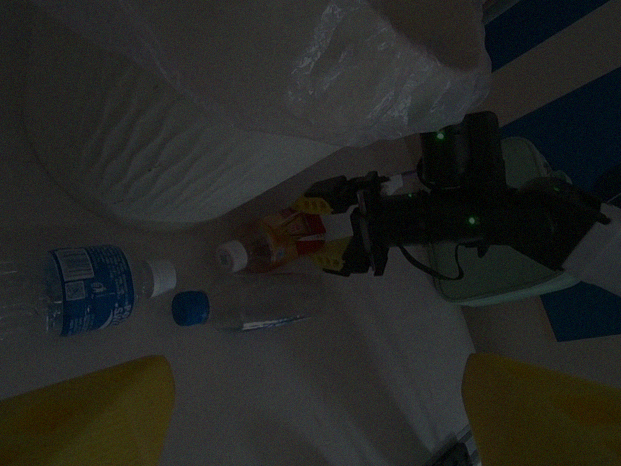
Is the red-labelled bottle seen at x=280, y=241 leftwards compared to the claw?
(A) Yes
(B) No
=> A
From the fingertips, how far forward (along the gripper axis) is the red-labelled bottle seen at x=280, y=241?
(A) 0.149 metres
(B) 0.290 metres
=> B
